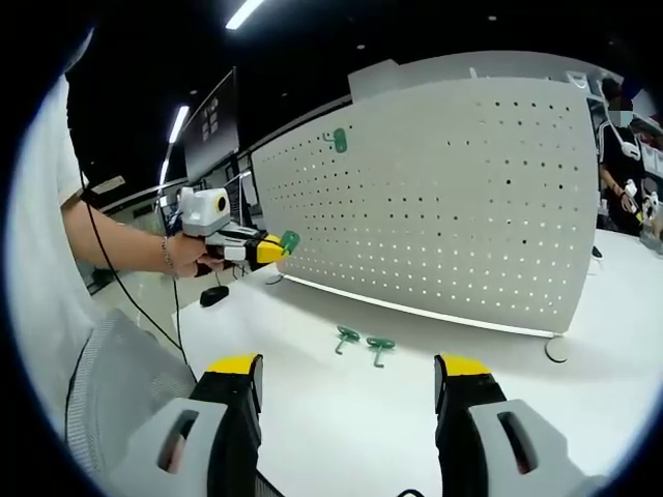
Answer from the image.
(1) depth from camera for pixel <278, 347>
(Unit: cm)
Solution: 34.9 centimetres.
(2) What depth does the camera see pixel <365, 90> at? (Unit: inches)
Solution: 92.3 inches.
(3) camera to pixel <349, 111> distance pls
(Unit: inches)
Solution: Roughly 12.1 inches from the viewpoint.
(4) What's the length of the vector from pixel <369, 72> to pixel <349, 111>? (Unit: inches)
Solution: About 115.5 inches, straight-line.
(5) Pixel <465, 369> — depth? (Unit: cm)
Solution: Its depth is about 7.2 centimetres.
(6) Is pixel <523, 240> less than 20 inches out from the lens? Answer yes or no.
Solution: Yes.
